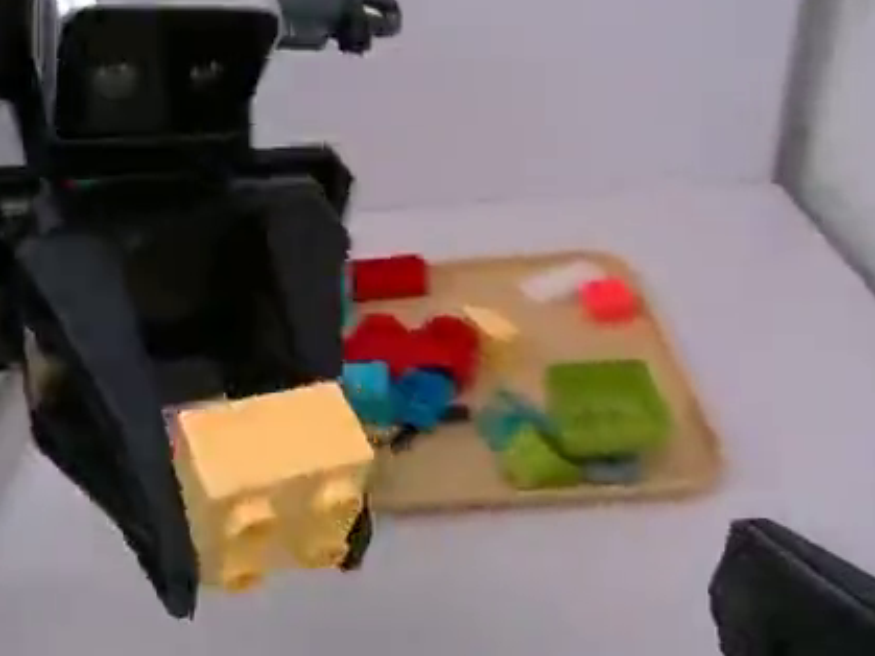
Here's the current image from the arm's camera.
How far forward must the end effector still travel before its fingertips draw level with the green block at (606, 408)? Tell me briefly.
344mm from the fingertips.

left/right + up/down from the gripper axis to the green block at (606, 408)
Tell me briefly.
Shift 169mm to the right and 222mm down.

